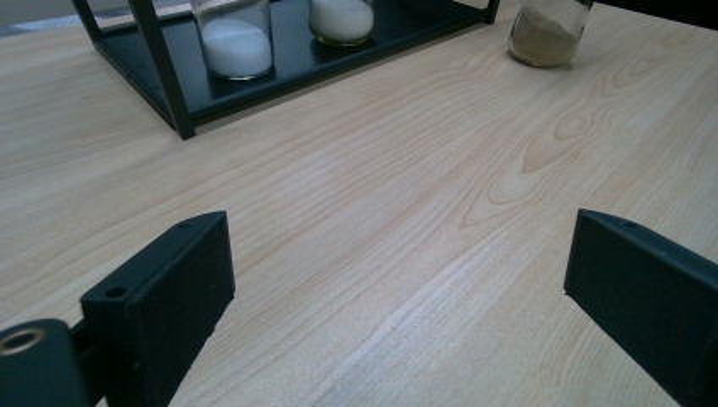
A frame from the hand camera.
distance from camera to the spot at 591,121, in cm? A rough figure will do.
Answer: The camera is 30 cm from the spot at 591,121.
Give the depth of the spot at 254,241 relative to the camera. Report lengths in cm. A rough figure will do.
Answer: It's roughly 20 cm from the lens.
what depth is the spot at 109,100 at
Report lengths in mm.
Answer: About 287 mm.
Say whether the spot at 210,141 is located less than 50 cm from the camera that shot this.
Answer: Yes.
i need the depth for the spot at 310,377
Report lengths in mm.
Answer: The camera is 148 mm from the spot at 310,377.
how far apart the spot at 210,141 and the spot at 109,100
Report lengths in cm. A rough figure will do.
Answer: 11 cm
